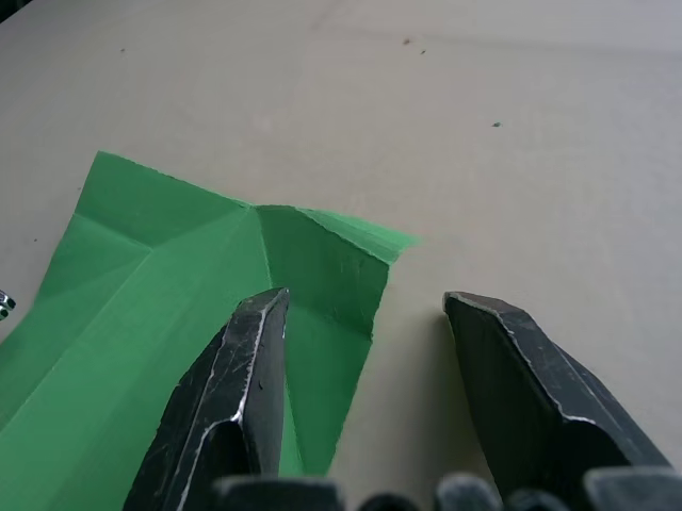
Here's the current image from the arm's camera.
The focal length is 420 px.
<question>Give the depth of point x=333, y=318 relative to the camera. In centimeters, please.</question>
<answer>10.6 centimeters</answer>
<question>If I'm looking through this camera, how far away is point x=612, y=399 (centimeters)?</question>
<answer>6.1 centimeters</answer>
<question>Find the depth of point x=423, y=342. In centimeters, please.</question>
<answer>10.6 centimeters</answer>
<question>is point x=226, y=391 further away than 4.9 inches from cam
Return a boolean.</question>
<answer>False</answer>
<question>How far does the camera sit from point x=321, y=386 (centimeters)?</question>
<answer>9.8 centimeters</answer>
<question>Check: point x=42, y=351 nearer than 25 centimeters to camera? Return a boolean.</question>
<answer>True</answer>
